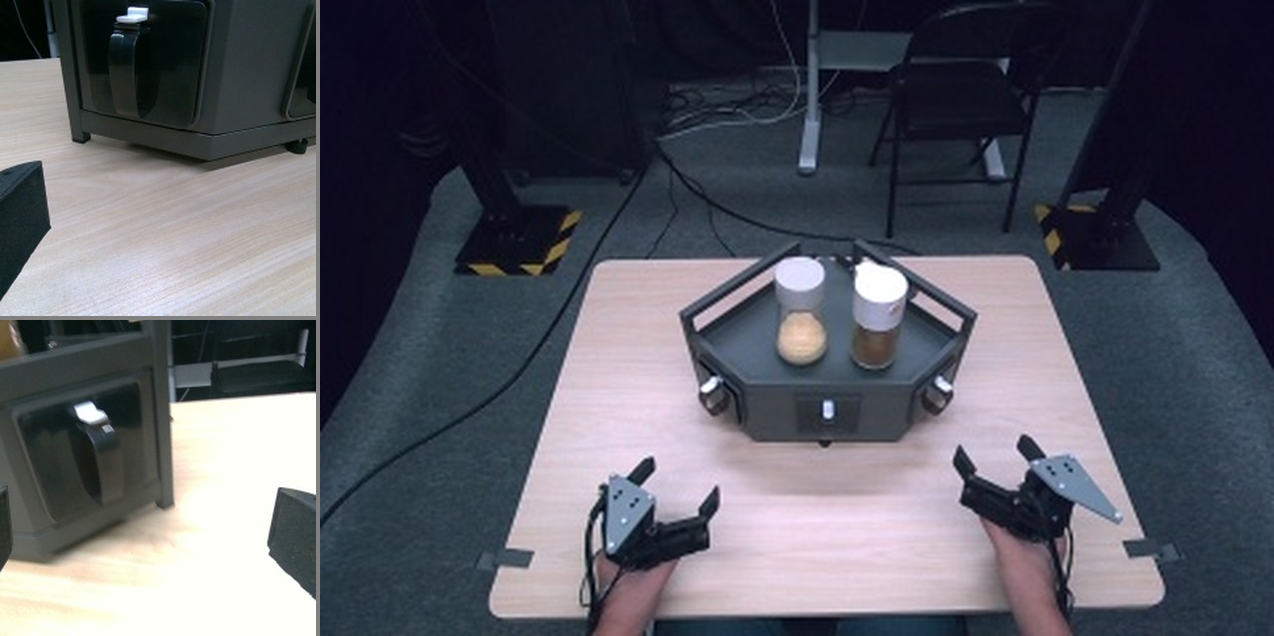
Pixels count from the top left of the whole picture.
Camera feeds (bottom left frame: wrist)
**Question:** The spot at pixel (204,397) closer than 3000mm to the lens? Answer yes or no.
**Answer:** yes

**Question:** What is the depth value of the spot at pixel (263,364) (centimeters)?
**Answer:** 168.4cm.

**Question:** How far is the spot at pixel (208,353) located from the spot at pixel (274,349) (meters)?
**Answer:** Looks like 0.397m.

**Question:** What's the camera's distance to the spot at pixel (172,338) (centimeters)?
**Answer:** Depth: 196.7cm.

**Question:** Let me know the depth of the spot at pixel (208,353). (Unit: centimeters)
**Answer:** It's roughly 201.5cm from the lens.

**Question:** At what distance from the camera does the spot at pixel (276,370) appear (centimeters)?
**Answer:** Close to 153.0cm.

